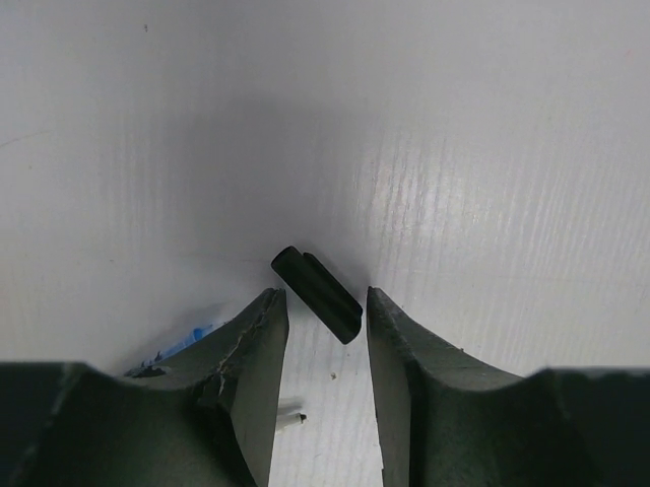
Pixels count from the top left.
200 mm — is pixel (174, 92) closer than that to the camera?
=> yes
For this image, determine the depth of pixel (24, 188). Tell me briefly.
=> 132 mm or so.
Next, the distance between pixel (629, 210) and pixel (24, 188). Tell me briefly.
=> About 217 mm apart.
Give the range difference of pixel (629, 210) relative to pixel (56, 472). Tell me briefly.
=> Depth difference is 119 mm.
